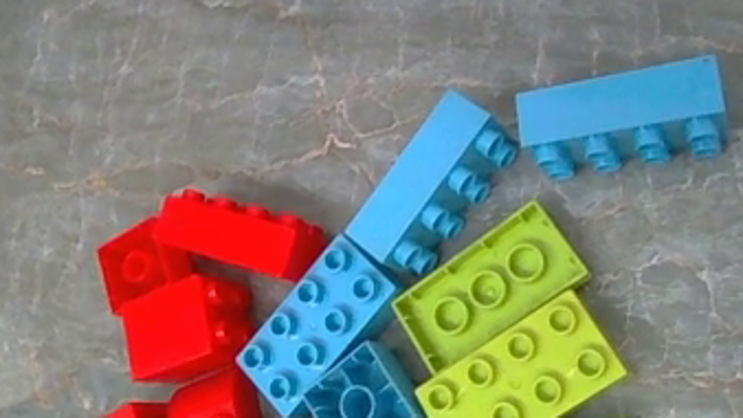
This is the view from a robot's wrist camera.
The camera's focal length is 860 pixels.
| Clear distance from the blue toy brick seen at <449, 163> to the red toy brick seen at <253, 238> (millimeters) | 21 |
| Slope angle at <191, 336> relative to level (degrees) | 2 |
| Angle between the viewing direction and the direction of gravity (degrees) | 27 |
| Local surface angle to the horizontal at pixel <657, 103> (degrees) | 1 |
